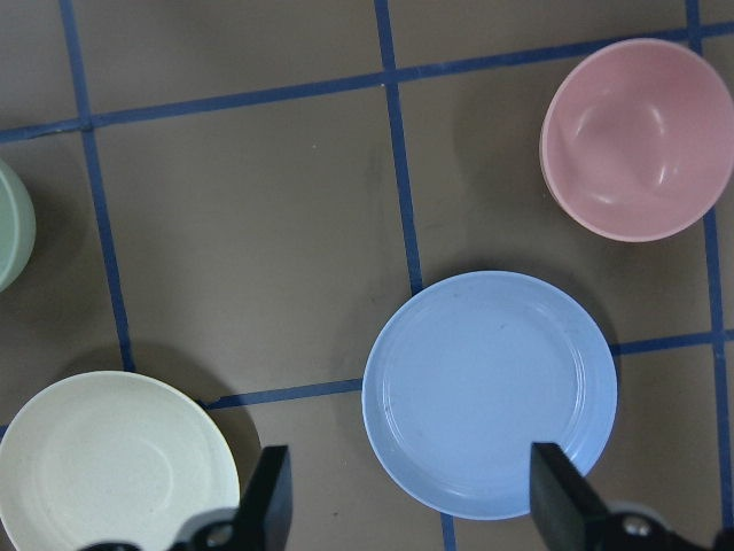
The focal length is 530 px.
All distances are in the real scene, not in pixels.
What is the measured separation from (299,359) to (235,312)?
69mm

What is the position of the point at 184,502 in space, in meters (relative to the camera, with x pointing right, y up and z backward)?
(-0.166, -0.202, -0.463)

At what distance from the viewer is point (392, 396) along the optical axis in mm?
456

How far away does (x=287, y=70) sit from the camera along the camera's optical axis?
44.8 centimetres

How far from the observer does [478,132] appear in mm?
450

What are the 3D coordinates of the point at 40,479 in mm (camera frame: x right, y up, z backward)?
(-289, -180, -458)

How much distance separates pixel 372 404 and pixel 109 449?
23.4cm

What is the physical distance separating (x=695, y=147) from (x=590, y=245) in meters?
0.107

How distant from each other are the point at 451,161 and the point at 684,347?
259 millimetres

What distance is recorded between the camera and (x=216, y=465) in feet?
1.499

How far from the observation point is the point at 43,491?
459 mm

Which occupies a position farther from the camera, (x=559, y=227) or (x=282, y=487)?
(x=559, y=227)

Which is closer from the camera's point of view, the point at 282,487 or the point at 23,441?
the point at 282,487

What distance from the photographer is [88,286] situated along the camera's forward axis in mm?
460

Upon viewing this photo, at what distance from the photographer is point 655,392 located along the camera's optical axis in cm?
46.2

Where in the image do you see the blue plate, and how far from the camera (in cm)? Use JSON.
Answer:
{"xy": [491, 394], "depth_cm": 46.0}

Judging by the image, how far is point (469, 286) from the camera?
44.1 cm
